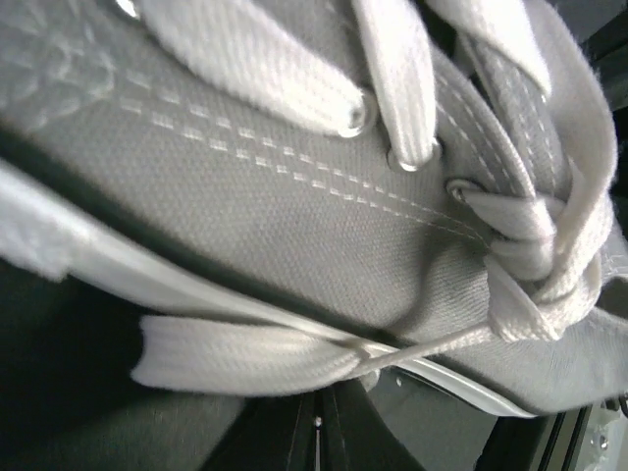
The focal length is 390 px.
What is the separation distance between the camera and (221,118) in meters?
0.065

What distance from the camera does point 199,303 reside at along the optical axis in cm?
7.0

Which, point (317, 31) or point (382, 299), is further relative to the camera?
point (382, 299)

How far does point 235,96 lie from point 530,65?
0.183 ft

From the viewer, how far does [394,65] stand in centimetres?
6.9

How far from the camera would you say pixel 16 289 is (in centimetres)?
6.0

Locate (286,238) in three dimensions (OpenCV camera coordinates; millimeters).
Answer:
(-6, 0, 75)

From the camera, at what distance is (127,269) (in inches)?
2.47

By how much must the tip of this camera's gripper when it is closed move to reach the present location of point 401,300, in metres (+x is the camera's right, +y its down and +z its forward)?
(0.020, -0.018, -0.004)

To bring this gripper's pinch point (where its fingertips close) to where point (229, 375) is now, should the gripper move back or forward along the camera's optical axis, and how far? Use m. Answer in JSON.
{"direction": "back", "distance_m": 0.024}

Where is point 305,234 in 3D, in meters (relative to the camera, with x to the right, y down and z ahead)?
(-0.002, -0.001, 0.077)

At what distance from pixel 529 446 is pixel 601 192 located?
0.560 feet

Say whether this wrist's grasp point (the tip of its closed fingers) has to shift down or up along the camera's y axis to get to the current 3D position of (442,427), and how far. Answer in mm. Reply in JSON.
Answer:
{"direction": "down", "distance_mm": 35}

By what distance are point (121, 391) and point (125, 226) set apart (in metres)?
0.031

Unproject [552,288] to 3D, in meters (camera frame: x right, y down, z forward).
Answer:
(0.051, 0.011, 0.081)

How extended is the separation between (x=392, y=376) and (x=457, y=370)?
0.020 m

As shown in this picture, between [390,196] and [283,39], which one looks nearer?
[283,39]

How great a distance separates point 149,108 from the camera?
0.060m

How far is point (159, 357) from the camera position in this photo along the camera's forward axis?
71 millimetres

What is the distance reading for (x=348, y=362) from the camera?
3.20 inches

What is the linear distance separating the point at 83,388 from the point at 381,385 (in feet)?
0.266

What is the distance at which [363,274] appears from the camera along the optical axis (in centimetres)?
8.5

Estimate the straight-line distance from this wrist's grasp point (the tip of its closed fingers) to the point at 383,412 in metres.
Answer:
0.036

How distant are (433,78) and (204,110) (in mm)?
43

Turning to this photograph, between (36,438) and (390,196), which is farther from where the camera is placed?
(390,196)
